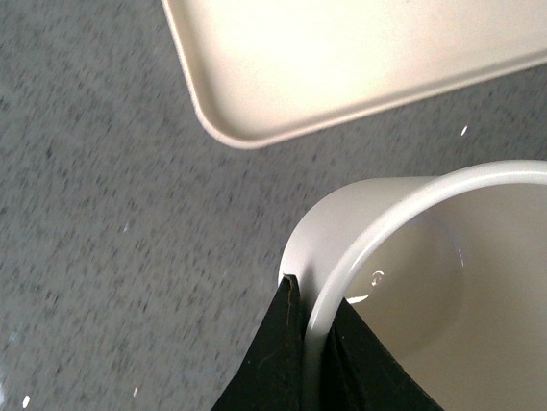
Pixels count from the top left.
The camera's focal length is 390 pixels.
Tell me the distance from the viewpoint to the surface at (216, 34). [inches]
10.0 in
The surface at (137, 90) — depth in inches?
9.6 in
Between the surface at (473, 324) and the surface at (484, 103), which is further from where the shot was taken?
the surface at (484, 103)
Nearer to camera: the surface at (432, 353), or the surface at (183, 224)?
the surface at (432, 353)
